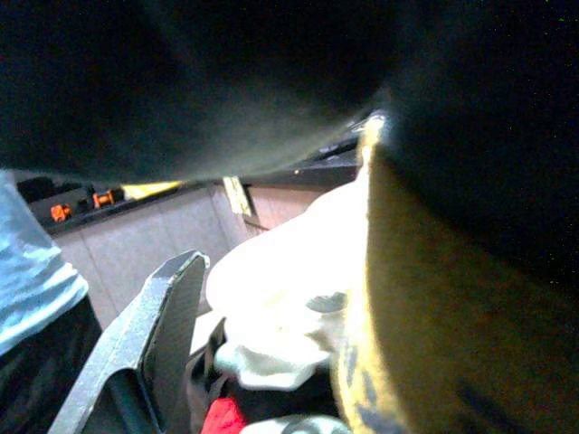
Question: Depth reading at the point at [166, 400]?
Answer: Roughly 7.4 cm from the viewpoint.

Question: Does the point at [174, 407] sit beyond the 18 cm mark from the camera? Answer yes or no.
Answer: no

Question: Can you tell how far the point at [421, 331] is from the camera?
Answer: 6.0 cm from the camera.

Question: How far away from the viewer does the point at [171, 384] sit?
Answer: Its depth is about 7.6 cm.

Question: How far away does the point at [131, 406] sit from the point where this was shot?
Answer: Estimated at 6.8 cm.

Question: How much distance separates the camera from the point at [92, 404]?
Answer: Close to 6.1 cm.

